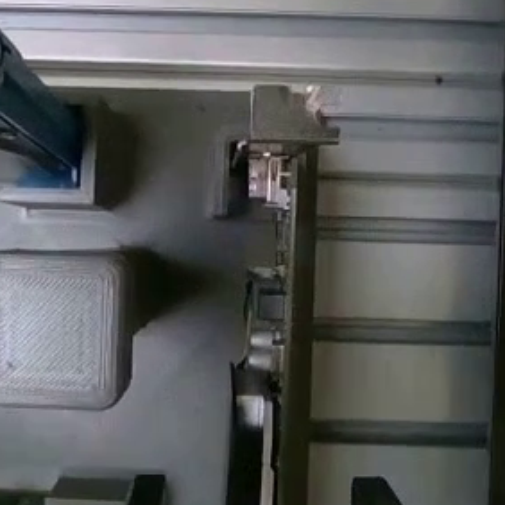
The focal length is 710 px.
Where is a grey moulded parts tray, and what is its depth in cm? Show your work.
Pixel: (56, 319)
Opposite edges: (54, 253), (54, 407)
Size in the image = 407 - 253 = 154 px
Real size: about 2.8 cm
Depth = focal length * real size / size in the image = 710 * 2.8 / 154 = 12.9 cm
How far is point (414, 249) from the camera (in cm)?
27.5
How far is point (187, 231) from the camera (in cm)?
27.0
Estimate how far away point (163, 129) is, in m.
0.27
